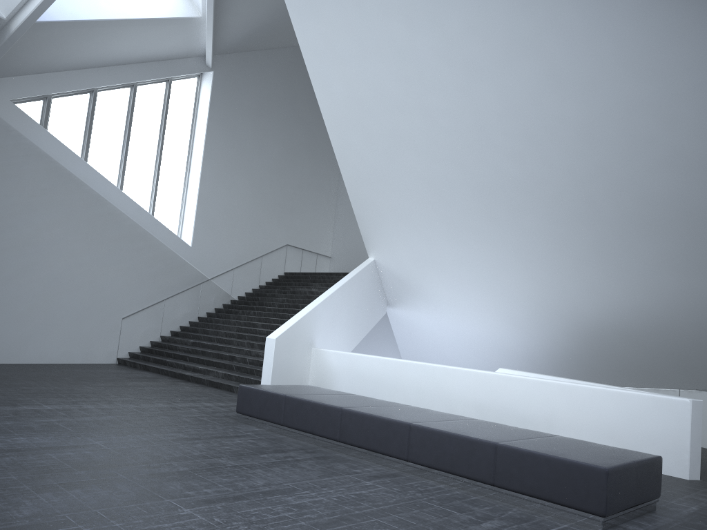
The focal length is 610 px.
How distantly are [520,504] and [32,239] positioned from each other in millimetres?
13218

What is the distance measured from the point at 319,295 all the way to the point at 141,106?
7888mm

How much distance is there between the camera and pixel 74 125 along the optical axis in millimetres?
16414

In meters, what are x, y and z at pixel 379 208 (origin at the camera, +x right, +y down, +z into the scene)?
(0.67, -1.45, 15.73)

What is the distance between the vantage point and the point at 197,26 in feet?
57.2

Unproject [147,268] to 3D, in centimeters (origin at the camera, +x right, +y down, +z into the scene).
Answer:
(-606, 9, 1801)

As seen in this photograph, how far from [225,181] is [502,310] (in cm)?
1066

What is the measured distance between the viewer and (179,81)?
64.5 feet

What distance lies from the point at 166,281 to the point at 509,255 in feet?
34.8

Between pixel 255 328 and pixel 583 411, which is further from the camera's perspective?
pixel 255 328

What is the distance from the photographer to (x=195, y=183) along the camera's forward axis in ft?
65.1

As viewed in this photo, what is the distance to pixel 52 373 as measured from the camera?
13458mm

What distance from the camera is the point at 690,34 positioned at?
755 cm

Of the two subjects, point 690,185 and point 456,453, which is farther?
point 690,185

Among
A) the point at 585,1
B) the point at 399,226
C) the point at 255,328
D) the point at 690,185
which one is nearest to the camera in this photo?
the point at 585,1

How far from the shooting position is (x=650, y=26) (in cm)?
782

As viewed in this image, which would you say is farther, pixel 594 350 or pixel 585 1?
pixel 594 350

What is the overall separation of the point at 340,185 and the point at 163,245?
10644 millimetres

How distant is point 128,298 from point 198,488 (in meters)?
12.8

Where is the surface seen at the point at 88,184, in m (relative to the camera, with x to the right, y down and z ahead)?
(-7.00, -2.12, 16.15)

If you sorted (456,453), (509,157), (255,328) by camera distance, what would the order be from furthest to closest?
(255,328) → (509,157) → (456,453)

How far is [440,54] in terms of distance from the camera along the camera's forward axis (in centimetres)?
1059

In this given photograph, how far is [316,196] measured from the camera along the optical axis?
25900mm
